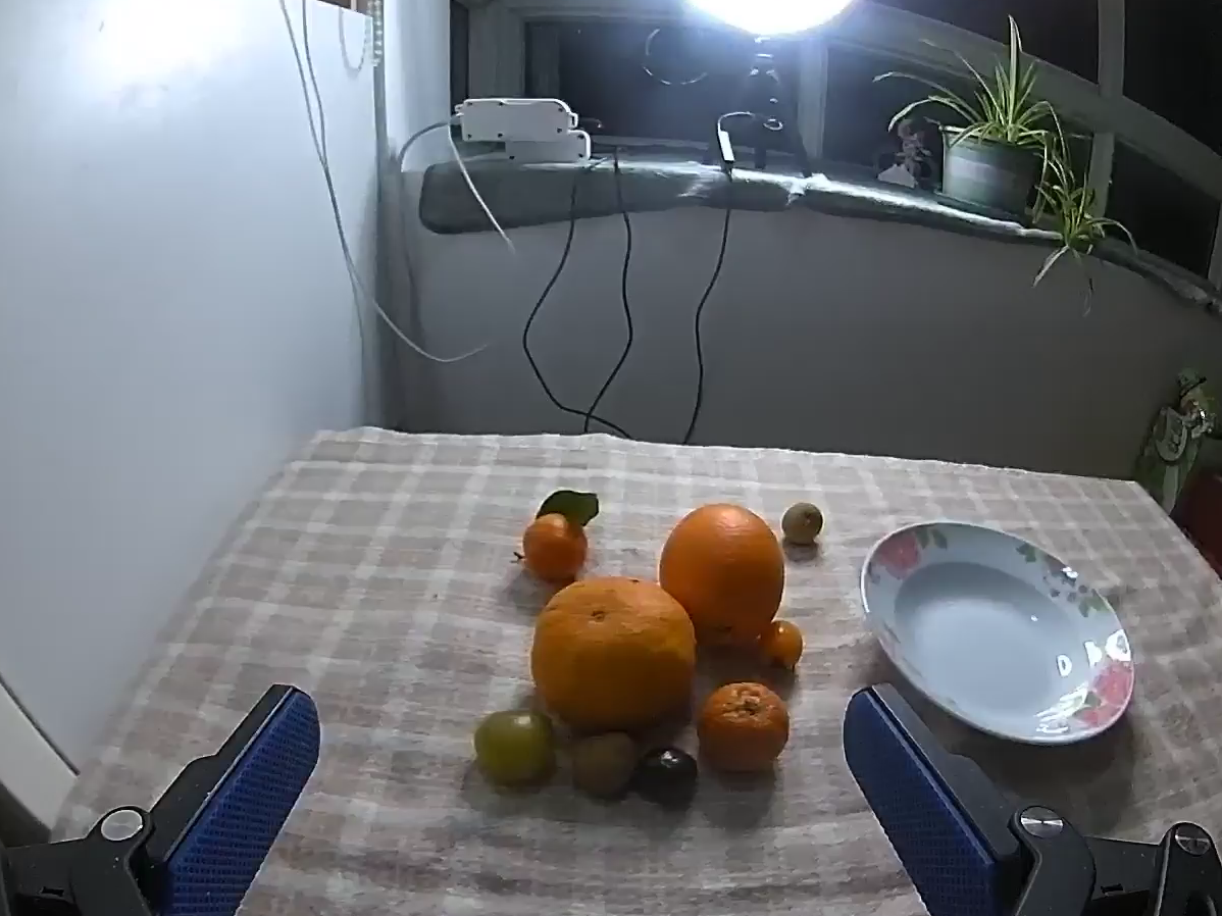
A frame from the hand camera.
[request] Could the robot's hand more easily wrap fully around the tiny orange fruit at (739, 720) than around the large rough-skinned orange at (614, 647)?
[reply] yes
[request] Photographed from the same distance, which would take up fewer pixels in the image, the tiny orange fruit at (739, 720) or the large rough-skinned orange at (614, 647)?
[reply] the tiny orange fruit
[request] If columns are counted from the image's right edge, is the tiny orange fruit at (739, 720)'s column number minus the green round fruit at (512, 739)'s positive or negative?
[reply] negative
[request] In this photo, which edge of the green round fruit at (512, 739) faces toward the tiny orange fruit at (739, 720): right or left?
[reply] right
